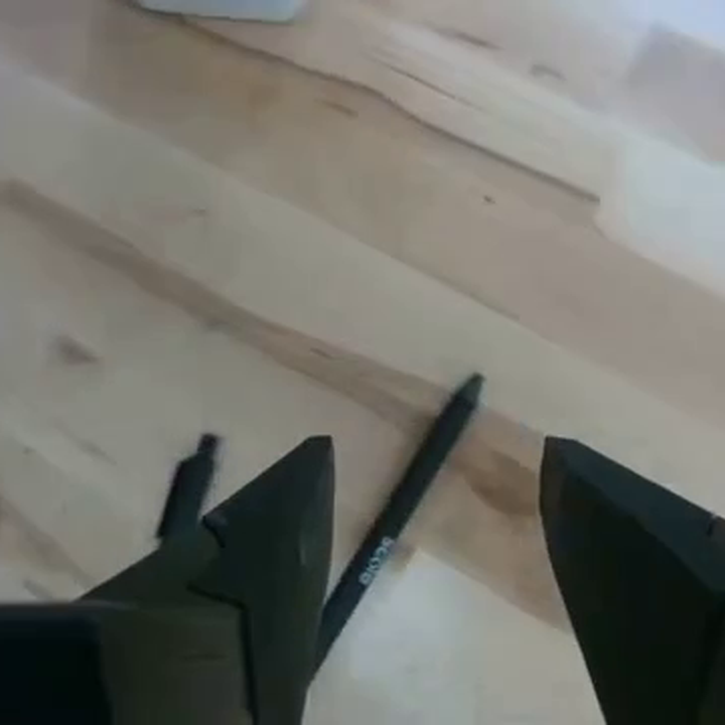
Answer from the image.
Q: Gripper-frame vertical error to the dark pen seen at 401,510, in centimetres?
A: Go 7.7 centimetres down.
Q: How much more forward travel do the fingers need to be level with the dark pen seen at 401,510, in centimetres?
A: Close to 10.3 centimetres.
